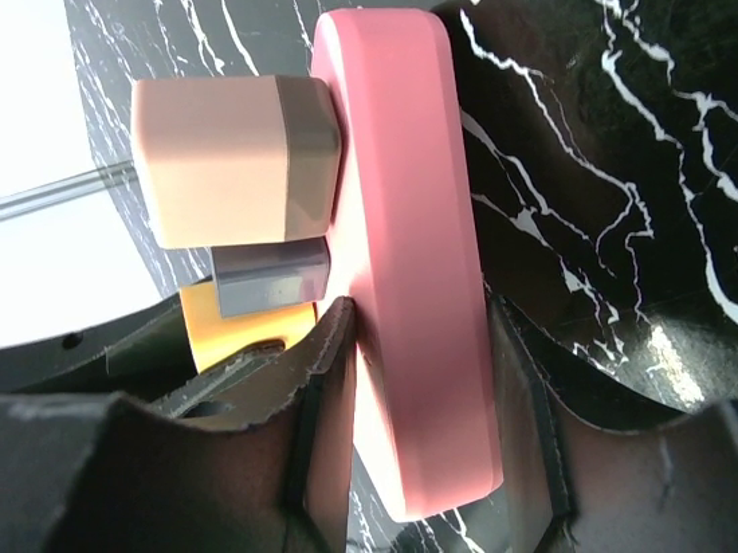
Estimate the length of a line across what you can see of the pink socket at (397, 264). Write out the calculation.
Real span: about 12.5 cm
Edge pixels: (369, 10), (425, 516)
Apparent span = sqrt((425 - 369)^2 + (516 - 10)^2) = 509 px
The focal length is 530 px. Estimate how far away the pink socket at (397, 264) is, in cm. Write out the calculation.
Depth = focal length * real span / apparent span = 530 * 12.5 / 509 = 13.0 cm
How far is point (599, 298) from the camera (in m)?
0.140
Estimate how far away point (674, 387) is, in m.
0.132
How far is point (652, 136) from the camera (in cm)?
11.0
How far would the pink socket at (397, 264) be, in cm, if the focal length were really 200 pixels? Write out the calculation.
Depth = focal length * real span / apparent span = 200 * 12.5 / 509 = 4.9 cm
